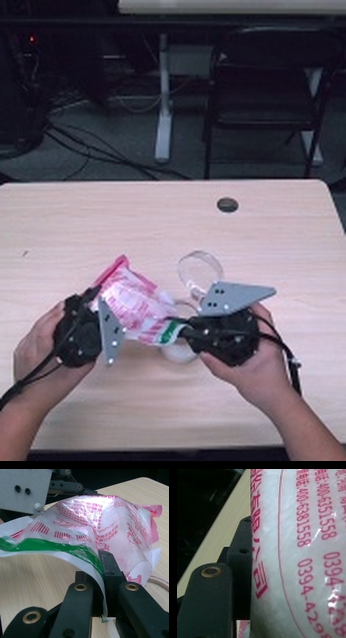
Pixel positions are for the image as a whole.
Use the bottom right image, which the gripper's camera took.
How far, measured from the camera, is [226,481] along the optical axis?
205.7 cm

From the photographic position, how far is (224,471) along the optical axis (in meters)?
1.88

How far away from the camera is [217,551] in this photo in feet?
1.47

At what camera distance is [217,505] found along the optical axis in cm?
159.7

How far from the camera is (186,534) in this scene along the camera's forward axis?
196.9 cm

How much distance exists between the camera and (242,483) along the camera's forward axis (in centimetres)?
47.9

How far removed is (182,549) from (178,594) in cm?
141.0

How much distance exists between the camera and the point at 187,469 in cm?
172.8

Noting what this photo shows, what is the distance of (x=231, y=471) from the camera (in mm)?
1896

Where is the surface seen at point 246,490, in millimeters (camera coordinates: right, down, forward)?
(-28, -118, 450)

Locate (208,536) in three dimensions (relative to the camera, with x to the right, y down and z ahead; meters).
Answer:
(-0.107, -0.036, 0.508)

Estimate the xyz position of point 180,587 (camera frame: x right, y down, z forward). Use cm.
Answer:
(-16.5, 6.9, 52.2)

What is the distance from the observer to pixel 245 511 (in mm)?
423
